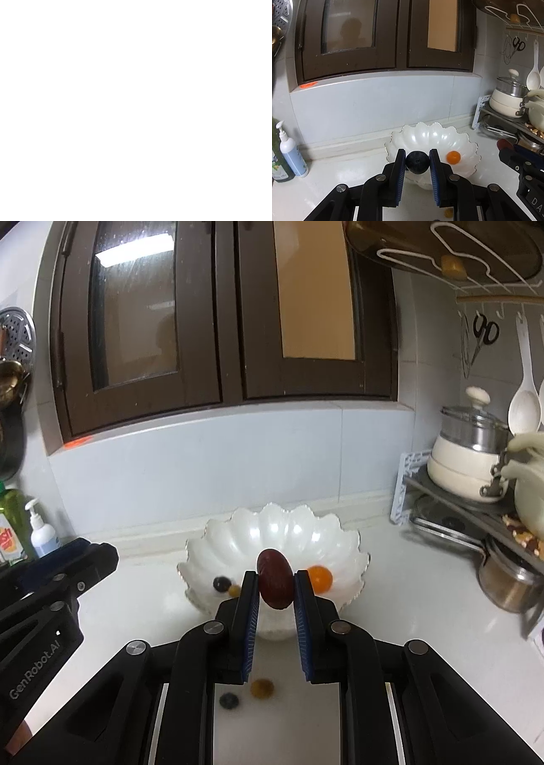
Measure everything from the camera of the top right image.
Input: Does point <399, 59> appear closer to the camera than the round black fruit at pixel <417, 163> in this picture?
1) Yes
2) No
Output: 2
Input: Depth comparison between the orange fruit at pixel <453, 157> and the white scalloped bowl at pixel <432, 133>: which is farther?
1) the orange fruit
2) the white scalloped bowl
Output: 2
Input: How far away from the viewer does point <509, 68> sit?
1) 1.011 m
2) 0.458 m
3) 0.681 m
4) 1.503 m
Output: 2
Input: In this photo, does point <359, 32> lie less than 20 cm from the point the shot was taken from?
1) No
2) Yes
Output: 1
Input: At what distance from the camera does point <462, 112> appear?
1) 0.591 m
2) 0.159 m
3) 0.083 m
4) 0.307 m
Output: 1
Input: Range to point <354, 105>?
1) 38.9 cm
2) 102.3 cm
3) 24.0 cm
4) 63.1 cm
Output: 1
